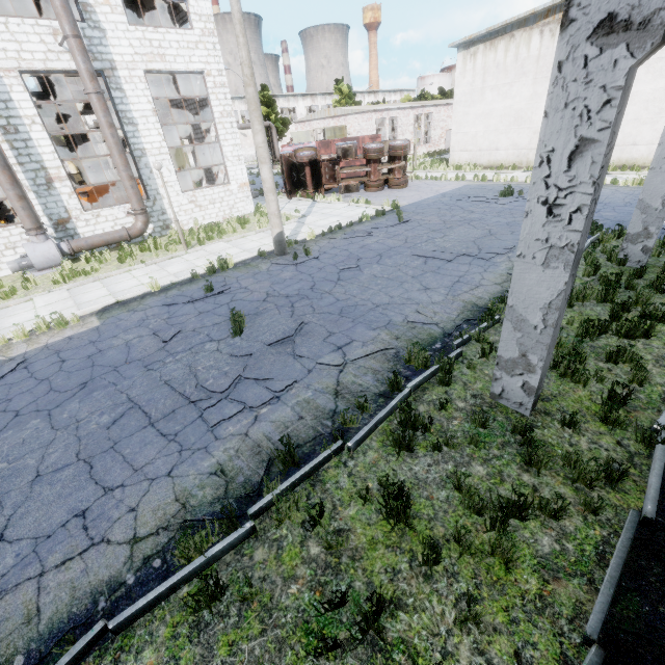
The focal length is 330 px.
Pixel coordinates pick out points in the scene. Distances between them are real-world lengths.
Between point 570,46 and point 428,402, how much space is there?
4420mm

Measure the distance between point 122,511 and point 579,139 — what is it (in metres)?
6.64

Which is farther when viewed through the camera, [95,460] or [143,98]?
[143,98]

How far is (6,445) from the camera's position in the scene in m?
5.48

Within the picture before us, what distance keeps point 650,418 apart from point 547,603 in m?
3.23

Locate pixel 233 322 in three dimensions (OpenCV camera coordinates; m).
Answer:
(-2.36, -0.23, 7.91)

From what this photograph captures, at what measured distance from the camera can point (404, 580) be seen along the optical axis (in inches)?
130

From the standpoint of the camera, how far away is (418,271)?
9.92 m

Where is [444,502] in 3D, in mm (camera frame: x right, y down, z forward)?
(1323, 2012, 3938)

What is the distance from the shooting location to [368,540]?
144 inches

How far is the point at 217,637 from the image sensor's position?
3.08m

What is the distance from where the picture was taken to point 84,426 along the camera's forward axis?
18.6 ft

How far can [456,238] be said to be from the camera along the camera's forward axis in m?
12.2

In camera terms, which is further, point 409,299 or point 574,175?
point 409,299

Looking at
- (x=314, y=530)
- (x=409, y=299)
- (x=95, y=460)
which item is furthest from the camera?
(x=409, y=299)

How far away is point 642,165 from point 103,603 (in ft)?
94.8

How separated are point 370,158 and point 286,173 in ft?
18.1

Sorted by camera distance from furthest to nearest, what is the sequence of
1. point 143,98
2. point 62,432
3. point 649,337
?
point 143,98 > point 649,337 > point 62,432

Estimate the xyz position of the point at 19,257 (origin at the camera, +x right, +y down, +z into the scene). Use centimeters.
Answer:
(-1330, -320, 1412)

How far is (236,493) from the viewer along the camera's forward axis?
14.1 ft

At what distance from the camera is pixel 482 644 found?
2854 millimetres

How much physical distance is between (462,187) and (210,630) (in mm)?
22748

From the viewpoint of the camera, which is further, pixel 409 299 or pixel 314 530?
pixel 409 299
